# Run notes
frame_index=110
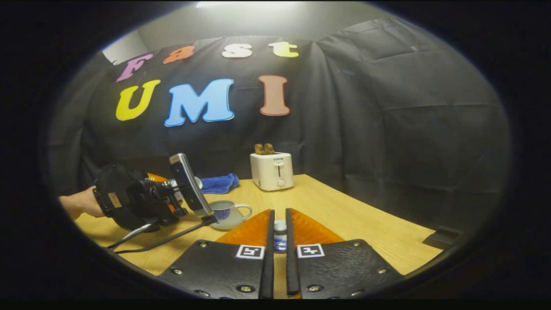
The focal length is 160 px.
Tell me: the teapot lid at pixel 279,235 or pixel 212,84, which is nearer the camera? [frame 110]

The teapot lid at pixel 279,235

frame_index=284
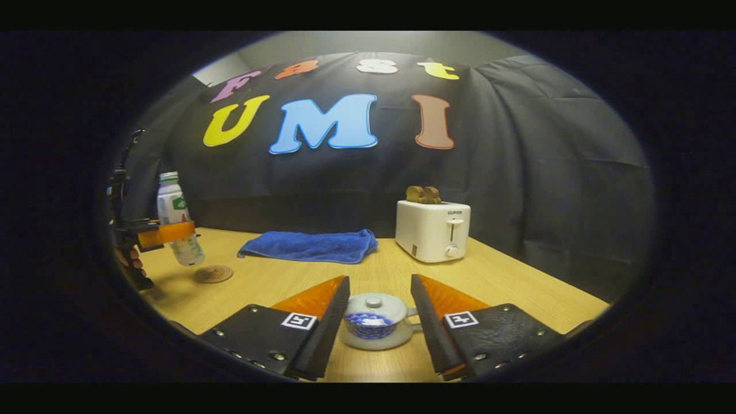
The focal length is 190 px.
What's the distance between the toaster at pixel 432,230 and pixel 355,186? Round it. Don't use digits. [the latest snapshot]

Thirty-two centimetres

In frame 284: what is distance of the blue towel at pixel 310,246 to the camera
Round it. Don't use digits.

Forty-four centimetres

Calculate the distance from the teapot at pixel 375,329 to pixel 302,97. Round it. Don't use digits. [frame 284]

Eighty-two centimetres

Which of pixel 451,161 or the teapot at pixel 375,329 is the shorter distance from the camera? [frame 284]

The teapot at pixel 375,329

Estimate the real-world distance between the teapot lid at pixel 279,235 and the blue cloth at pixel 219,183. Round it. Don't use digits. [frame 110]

Fifty-five centimetres

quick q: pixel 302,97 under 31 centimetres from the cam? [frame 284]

Nope

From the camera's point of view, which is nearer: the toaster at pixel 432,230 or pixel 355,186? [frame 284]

The toaster at pixel 432,230

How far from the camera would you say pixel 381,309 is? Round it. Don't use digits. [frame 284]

Fourteen centimetres

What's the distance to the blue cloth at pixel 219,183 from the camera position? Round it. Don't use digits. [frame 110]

Sixty centimetres

